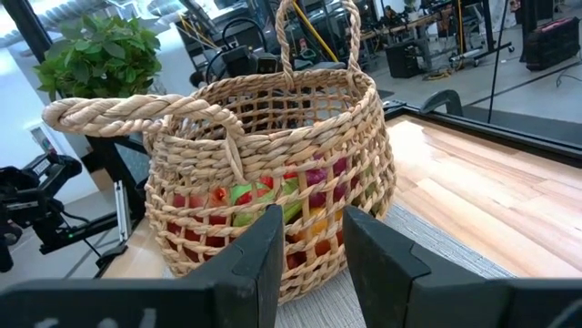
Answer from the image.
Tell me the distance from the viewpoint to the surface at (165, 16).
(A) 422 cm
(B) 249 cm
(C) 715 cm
A
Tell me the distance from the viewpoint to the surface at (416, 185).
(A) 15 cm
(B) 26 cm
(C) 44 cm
C
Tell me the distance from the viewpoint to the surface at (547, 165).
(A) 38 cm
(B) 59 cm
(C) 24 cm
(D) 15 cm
A
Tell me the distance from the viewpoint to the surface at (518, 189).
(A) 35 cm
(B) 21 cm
A
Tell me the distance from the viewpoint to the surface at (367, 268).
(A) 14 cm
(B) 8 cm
B
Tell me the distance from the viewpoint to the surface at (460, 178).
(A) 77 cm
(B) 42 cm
B
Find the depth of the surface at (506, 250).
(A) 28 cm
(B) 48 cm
A
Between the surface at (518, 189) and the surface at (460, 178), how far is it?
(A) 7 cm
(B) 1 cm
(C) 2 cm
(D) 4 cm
A
